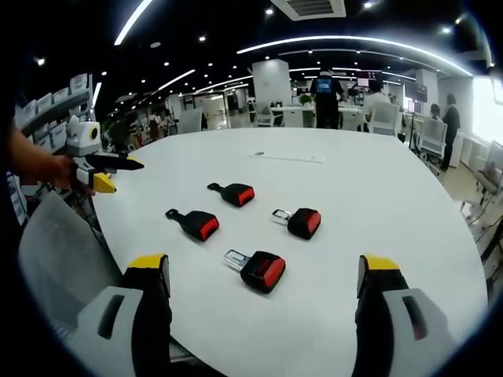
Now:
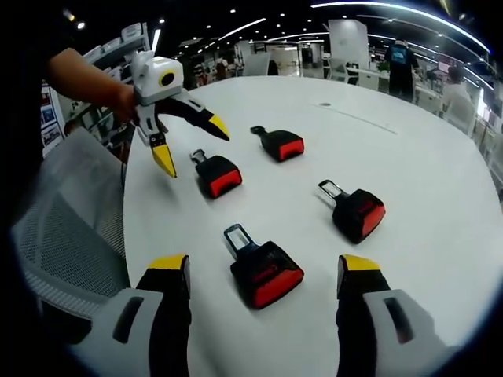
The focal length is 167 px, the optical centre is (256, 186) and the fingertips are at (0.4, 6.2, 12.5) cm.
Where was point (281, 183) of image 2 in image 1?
[246, 220]
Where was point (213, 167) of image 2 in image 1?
[195, 219]
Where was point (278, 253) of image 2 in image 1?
[265, 254]
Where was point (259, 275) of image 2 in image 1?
[259, 268]
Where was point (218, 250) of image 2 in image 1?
[222, 270]
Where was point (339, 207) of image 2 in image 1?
[290, 222]
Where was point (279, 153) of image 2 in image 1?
[239, 201]
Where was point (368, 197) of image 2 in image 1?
[306, 211]
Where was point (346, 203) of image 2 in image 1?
[293, 218]
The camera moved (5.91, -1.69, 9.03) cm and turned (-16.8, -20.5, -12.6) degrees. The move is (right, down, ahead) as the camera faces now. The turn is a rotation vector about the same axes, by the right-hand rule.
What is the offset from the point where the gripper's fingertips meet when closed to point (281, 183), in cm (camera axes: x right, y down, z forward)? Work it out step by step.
Same point in image 1: (246, 220)
Lens distortion: small
Without the rotation = (246, 220) rotated by (16.8, 20.5, 12.6) degrees = (305, 174)
Parallax in x = 305 - 281 = 24 px
Pixels from centre = 305 - 256 = 49 px
Depth = (focal length × move right - pixels from centre × move ahead) / parallax = (167 × 5.91 - 49 × 9.03) / 24 = (986.97 - 442.47) / 24 = 544.5 / 24 = 22.7 cm
Right of the camera = (x - centre x) × depth / focal length = (281 - 256) × 22.7 / 167 = 3.4 cm
Down from the camera = (y - centre y) × depth / focal length = (183 - 186) × 22.7 / 167 = -0.4 cm
Offset = (right, down, depth) - fingertips = (3.4, -0.4, 22.7) - (0.4, 6.2, 12.5) = (3.0, -6.6, 10.2) cm
If I closed now, would that point be between the fingertips? no
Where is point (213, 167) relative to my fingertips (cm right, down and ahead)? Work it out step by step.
Same point in image 1: (195, 219)
Lens distortion: small
Without the rotation = (195, 219) rotated by (16.8, 20.5, 12.6) degrees = (257, 162)
Parallax in x = 257 - 213 = 44 px
Pixels from centre = 257 - 256 = 1 px
Depth = (focal length × move right - pixels from centre × move ahead) / parallax = (167 × 5.91 - 1 × 9.03) / 44 = (986.97 - 9.03) / 44 = 977.94 / 44 = 22.2 cm
Right of the camera ≈ -5.9 cm
Down from the camera ≈ -2.6 cm
Offset = (right, down, depth) - fingertips = (-5.9, -2.6, 22.2) - (0.4, 6.2, 12.5) = (-6.3, -8.8, 9.7) cm
If I closed now, would that point be between the fingertips? no
